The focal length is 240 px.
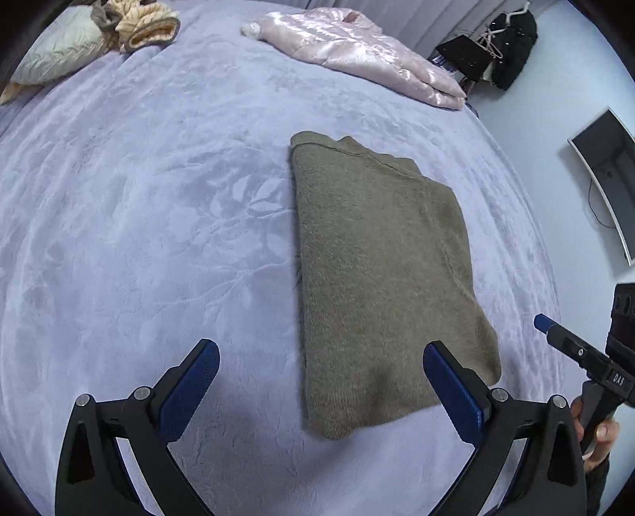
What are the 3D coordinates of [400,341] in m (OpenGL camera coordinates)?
(0.078, -0.068, -0.217)

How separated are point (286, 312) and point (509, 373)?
36.2 centimetres

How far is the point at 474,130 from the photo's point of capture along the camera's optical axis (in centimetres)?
58.8

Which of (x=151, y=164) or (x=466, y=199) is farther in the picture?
(x=466, y=199)

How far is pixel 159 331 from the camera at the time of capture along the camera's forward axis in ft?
0.53

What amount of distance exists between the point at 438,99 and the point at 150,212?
731 mm

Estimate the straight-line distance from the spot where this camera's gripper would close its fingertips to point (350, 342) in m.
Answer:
0.08

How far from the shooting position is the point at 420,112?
1.514 feet

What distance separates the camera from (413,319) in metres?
0.23

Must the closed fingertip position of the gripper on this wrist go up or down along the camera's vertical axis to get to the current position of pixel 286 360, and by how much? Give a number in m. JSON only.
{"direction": "down", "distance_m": 0.039}

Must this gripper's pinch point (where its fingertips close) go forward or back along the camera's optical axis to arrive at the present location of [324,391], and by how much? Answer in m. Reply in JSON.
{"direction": "forward", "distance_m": 0.049}

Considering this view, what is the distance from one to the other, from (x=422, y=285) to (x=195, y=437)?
0.26m

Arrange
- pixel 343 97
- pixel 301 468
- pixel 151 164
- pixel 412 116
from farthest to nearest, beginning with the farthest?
pixel 412 116 > pixel 343 97 > pixel 151 164 > pixel 301 468

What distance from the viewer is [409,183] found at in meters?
0.30

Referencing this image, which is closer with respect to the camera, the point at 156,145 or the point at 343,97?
the point at 156,145

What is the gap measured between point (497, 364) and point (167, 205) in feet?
1.36

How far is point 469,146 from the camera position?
1.618ft

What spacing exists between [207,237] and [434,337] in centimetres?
24.6

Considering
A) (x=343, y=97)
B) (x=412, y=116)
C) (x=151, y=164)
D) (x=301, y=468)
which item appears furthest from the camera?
(x=412, y=116)

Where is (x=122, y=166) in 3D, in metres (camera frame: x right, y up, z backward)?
(-0.222, 0.117, -0.192)

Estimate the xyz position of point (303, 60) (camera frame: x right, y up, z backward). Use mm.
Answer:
(-33, 475, -405)

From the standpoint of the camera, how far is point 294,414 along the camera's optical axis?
0.570 feet

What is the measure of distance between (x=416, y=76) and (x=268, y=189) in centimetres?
54.8

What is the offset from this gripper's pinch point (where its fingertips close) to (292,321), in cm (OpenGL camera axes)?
(-2.2, -0.9, -7.3)

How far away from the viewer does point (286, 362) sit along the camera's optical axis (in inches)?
7.43

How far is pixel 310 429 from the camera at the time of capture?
0.17 m
